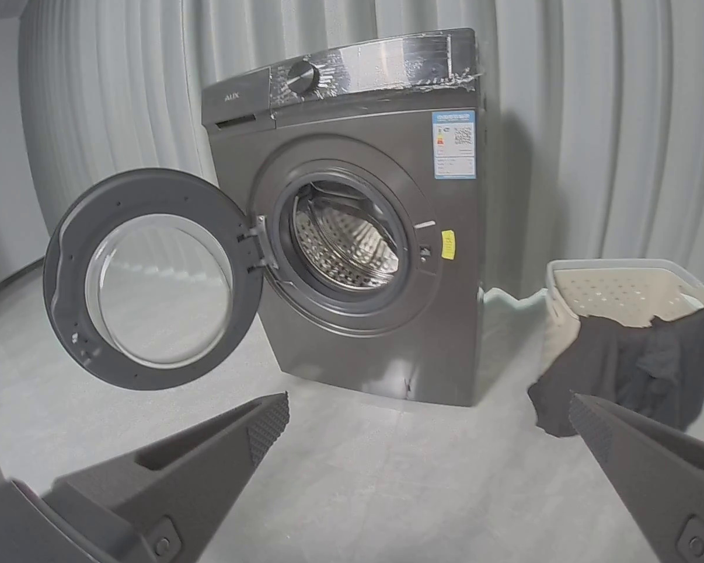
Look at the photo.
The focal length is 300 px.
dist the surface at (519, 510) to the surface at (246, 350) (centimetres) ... 99.7
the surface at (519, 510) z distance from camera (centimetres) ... 48.2
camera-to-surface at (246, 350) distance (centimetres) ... 114.6
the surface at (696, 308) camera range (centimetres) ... 41.1
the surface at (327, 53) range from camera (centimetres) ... 44.2
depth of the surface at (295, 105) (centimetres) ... 50.7
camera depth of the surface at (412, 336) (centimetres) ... 66.6
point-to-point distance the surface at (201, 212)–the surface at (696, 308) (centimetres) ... 110.9
